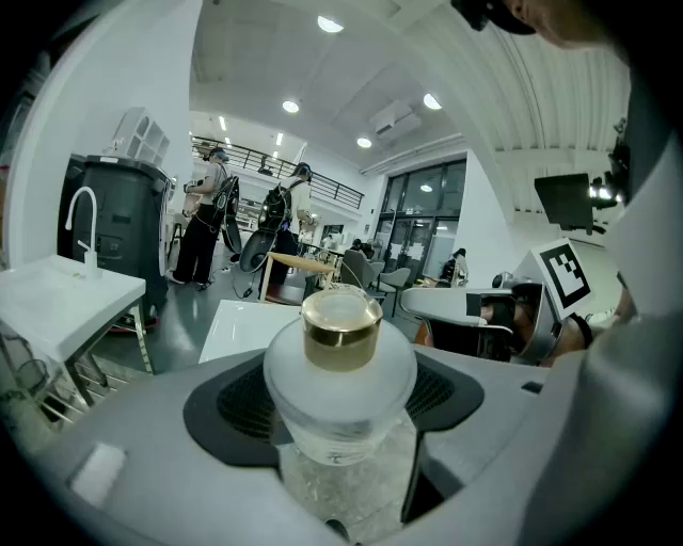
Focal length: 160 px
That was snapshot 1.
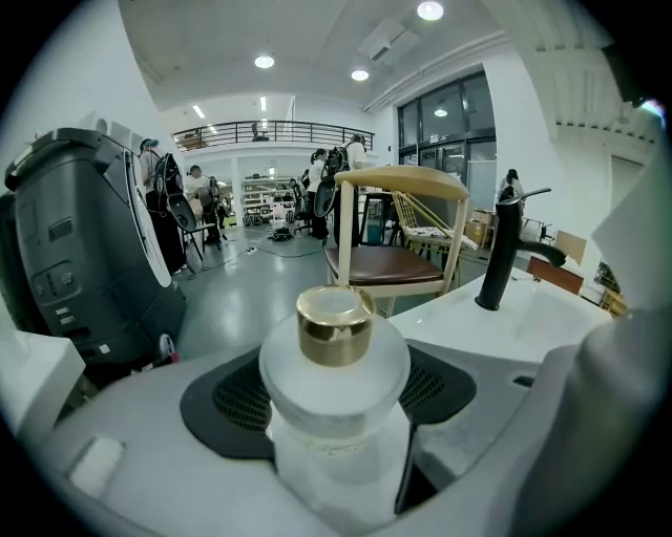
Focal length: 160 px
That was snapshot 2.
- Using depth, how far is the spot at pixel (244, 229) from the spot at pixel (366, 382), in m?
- 4.44 m
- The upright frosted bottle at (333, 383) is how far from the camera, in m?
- 0.06 m
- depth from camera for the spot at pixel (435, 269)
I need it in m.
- 0.49 m
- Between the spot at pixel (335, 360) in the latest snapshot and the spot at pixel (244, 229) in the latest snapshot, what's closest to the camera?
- the spot at pixel (335, 360) in the latest snapshot
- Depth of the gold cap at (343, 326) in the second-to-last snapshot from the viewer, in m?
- 0.06 m
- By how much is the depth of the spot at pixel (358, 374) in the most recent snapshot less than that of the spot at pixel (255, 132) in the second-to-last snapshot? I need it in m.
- 4.23 m
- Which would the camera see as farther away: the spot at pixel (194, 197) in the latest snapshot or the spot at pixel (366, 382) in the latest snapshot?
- the spot at pixel (194, 197) in the latest snapshot
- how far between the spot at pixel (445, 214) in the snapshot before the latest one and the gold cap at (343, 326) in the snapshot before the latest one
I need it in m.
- 5.26 m
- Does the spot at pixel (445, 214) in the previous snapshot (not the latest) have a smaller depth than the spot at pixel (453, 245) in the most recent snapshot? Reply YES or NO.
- NO
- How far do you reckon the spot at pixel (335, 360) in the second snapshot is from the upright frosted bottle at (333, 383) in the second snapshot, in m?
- 0.01 m
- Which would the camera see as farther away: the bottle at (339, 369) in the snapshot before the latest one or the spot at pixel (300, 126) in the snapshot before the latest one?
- the spot at pixel (300, 126) in the snapshot before the latest one
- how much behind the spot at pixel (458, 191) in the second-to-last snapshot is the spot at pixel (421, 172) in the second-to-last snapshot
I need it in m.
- 1.16 m
